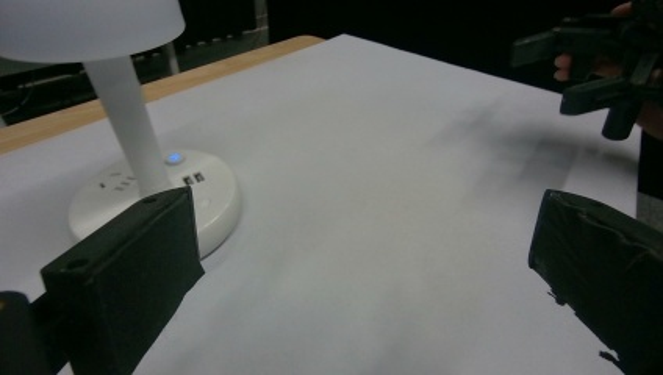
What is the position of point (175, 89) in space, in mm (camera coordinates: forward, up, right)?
(478, 138, -218)

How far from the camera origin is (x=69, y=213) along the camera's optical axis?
229 millimetres

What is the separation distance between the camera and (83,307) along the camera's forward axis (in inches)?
2.22

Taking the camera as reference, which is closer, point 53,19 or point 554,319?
point 53,19

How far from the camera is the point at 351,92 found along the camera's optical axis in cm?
46.9

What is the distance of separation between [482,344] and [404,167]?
179 mm

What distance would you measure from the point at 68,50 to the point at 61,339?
138 mm

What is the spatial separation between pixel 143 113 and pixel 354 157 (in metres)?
0.200

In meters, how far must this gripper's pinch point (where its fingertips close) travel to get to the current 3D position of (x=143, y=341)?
0.070

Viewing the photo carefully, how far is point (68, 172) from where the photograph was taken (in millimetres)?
306

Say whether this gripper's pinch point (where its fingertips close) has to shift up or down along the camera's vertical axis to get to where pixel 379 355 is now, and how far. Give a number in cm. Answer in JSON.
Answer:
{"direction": "down", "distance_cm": 9.2}

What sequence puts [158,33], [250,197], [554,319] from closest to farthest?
[158,33]
[554,319]
[250,197]

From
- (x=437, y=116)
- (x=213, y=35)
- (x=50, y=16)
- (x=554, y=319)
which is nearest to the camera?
(x=50, y=16)

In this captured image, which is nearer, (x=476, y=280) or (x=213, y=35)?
(x=476, y=280)

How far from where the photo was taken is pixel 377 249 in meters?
0.258

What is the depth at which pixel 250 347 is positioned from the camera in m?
0.195

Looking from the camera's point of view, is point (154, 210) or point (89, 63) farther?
point (89, 63)

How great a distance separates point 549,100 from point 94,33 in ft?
1.795

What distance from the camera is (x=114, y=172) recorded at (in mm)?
264

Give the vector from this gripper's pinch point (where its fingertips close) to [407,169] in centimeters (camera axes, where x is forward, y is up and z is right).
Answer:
(22.7, 2.4, 6.7)

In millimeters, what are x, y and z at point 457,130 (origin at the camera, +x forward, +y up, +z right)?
(407, 68, 154)

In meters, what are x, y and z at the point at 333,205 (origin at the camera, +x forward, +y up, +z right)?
(0.292, -0.016, 0.003)

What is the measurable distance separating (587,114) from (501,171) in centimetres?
22.6

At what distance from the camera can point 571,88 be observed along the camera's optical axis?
262 millimetres

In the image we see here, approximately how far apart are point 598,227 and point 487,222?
0.234 m

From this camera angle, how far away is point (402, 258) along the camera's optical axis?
9.93 inches

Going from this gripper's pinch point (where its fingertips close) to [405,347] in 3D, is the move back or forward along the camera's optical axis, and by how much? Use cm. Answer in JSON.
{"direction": "forward", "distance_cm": 8.8}
